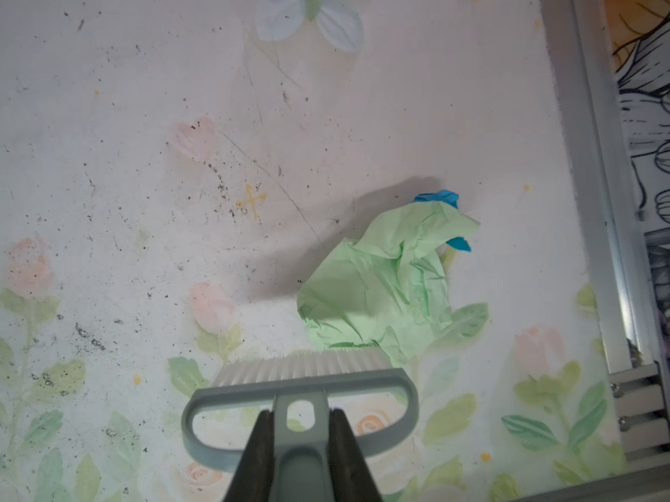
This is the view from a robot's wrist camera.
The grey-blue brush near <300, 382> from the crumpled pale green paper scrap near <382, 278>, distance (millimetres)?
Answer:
About 129 mm.
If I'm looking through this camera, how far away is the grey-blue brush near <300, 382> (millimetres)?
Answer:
About 96 mm.
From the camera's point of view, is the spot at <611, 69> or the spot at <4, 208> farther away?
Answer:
The spot at <611, 69>.
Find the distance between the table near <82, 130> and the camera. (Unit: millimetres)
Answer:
About 211 mm.
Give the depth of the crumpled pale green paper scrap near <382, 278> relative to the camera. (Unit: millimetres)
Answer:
About 214 mm.
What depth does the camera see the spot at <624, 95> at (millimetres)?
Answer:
About 300 mm.
